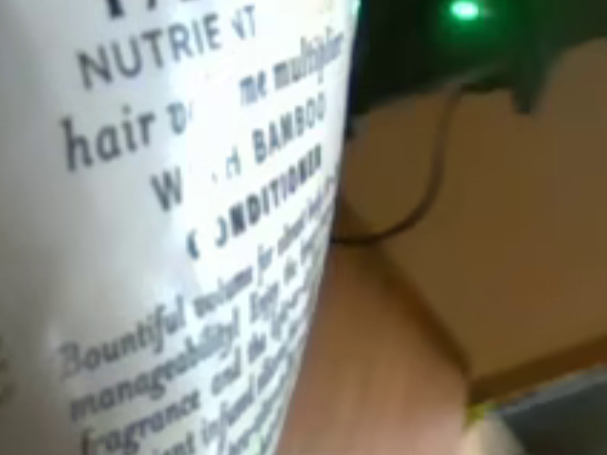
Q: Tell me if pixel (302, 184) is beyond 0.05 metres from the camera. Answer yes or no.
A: Yes
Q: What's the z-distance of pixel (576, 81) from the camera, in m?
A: It's about 0.846 metres away.
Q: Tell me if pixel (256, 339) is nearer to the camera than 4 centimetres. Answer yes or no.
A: No
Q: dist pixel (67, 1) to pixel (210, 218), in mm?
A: 19 millimetres
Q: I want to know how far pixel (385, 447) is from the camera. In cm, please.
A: Depth: 81.5 centimetres.
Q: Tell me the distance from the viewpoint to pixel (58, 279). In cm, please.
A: Around 5.9 centimetres.
